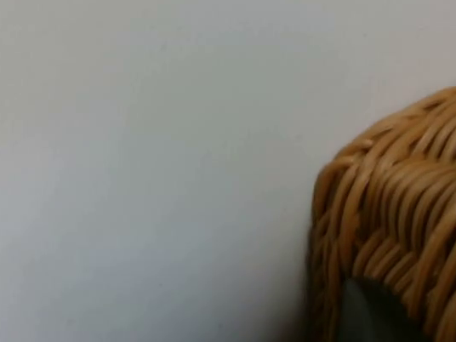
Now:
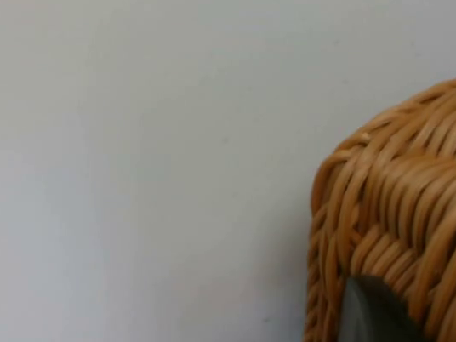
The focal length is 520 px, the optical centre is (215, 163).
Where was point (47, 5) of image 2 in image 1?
out of view
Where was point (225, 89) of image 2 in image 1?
[394, 87]
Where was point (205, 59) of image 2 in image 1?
[390, 38]
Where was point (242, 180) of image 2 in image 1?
hidden
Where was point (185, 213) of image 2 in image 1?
[289, 238]
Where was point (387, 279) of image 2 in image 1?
moved
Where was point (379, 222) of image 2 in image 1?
moved
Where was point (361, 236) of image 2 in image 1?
moved
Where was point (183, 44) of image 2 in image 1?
[376, 6]
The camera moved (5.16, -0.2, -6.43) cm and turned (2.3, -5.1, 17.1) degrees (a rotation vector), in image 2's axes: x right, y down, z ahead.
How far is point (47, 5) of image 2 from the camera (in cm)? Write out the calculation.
Match in image 1: out of view, so can't triangulate
Depth: about 16.6 cm
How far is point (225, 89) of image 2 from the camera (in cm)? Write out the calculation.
Match in image 1: (394, 87)
Lens distortion: small
Corrected for the turn = (394, 87) rotated by (-2.3, 5.1, -17.1) degrees = (417, 48)
Shift in x = 417 - 225 = 192 px
Pixels from centre = 417 - 215 = 202 px
Depth = (focal length * move right - pixels from centre * move ahead) / shift = (520 * 5.16 - 202 * (-6.43)) / 192 = (2683.2 - (-1298.86)) / 192 = 3982.06 / 192 = 20.7 cm
